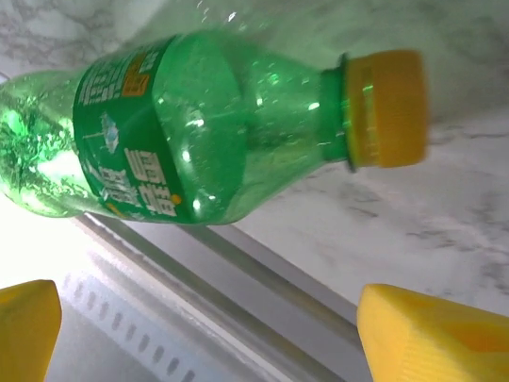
If the green bottle at x=183, y=129 slides left in the image, does the sideways gap between it and the ribbed yellow cap at x=386, y=91 get smaller?
no
If you extend the line from the green bottle at x=183, y=129 through the ribbed yellow cap at x=386, y=91 beyond the ribbed yellow cap at x=386, y=91, does it keep heading left or right horizontally?
right
